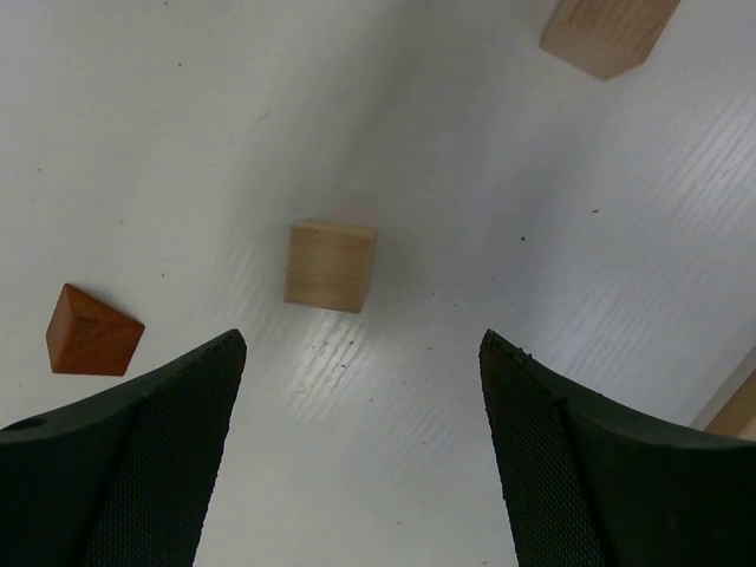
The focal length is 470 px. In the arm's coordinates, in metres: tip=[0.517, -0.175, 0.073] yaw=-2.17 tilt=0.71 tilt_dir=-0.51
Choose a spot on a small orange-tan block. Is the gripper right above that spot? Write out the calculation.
Small orange-tan block: at (328, 253)
Where the gripper would land: (374, 304)
Offset right in the image: about -0.013 m
Offset up in the image: about 0.025 m
Image right, in the arm's axes = (cos(yaw), sin(yaw)) = (cos(-2.17), sin(-2.17)) = (-0.564, -0.826)
Image up, in the arm's axes = (-sin(yaw), cos(yaw)) = (0.826, -0.564)
Move = offset right * image right + offset up * image up = -0.013 * (-0.564, -0.826) + 0.025 * (0.826, -0.564) = (0.028, -0.003) m
Target = tip + move = (0.517, -0.175) + (0.028, -0.003) = (0.545, -0.178) m
Length of the move = sqrt(0.028^2 + (-0.003)^2) = 0.028 m
Lined up (within 0.02 m)? 0.028 >= 0.02, so no
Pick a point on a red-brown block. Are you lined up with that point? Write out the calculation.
Red-brown block: at (92, 339)
Where the gripper would land: (374, 304)
Offset right in the image: about -0.122 m
Offset up in the image: about -0.015 m
Image right, in the arm's axes = (cos(yaw), sin(yaw)) = (cos(-2.17), sin(-2.17)) = (-0.564, -0.826)
Image up, in the arm's axes = (-sin(yaw), cos(yaw)) = (0.826, -0.564)
Move = offset right * image right + offset up * image up = -0.122 * (-0.564, -0.826) + (-0.015) * (0.826, -0.564) = (0.056, 0.109) m
Target = tip + move = (0.517, -0.175) + (0.056, 0.109) = (0.573, -0.066) m
Length of the move = sqrt(0.056^2 + 0.109^2) = 0.123 m
Lined up (within 0.02 m)? 0.123 >= 0.02, so no
